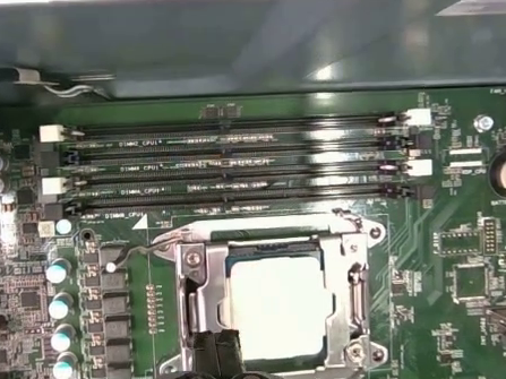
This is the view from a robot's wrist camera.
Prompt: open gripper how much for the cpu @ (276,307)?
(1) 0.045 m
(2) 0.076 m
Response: 1

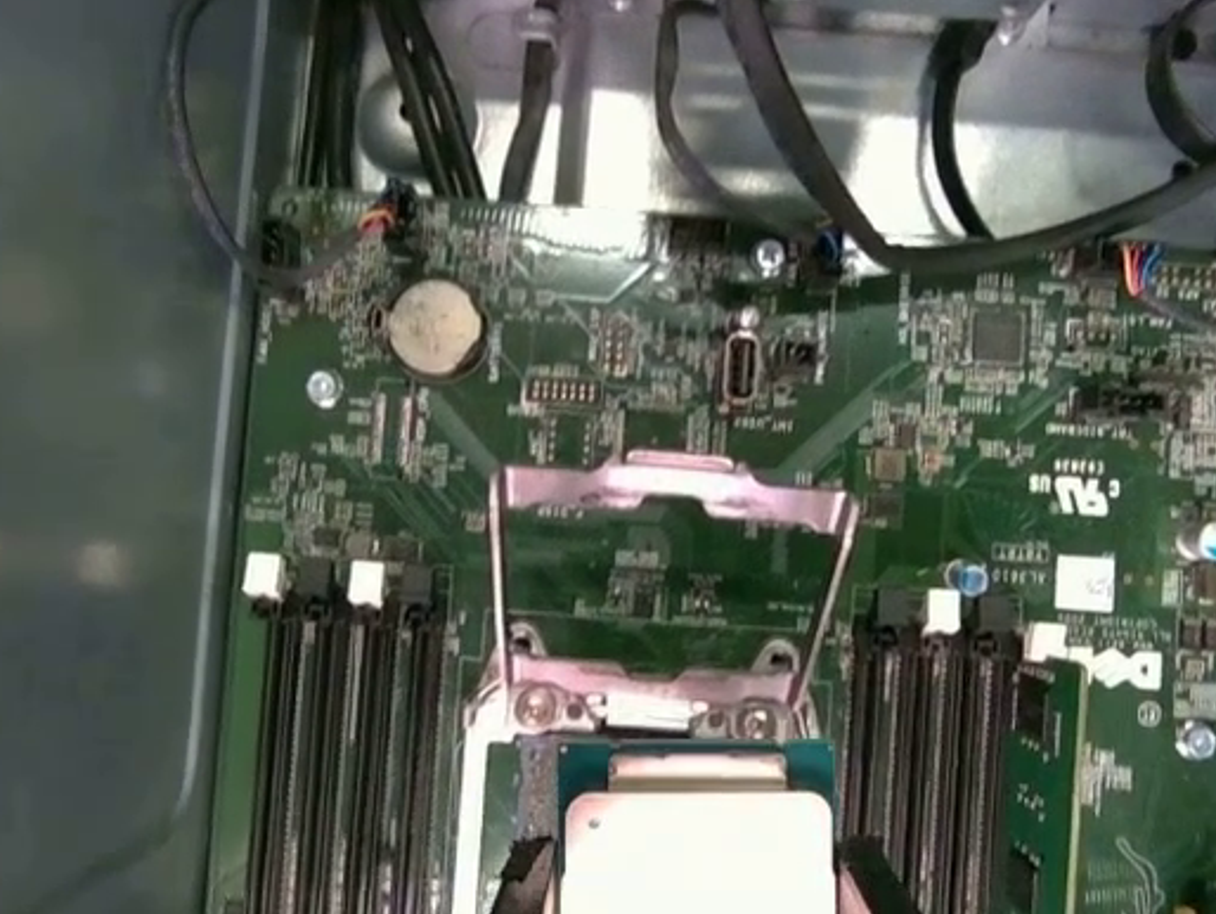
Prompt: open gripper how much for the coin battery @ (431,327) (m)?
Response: 0.021 m

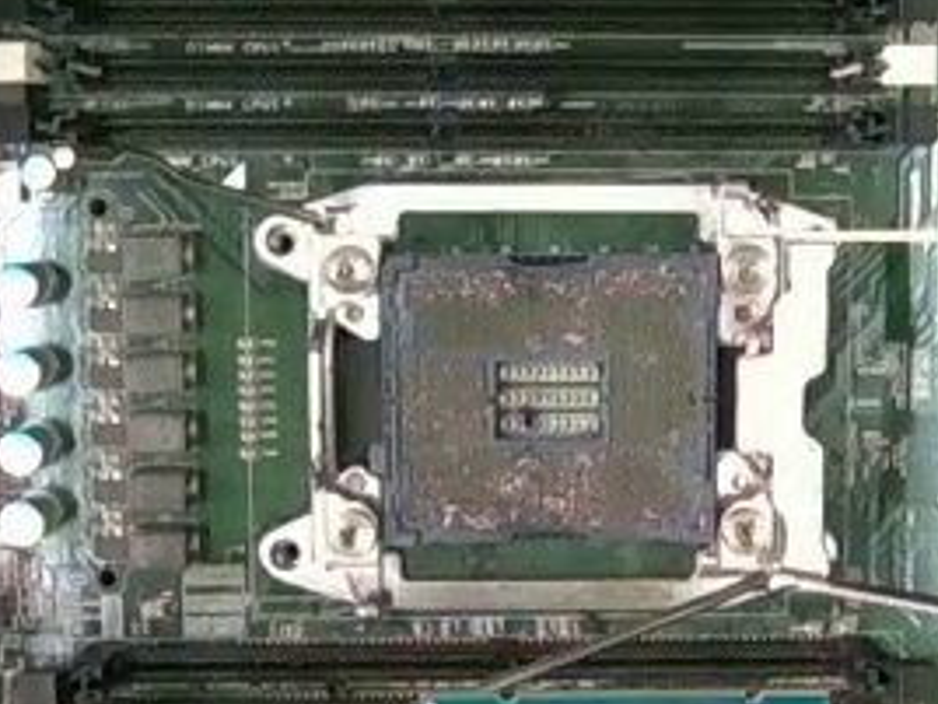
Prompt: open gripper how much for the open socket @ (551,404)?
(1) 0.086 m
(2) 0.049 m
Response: 1

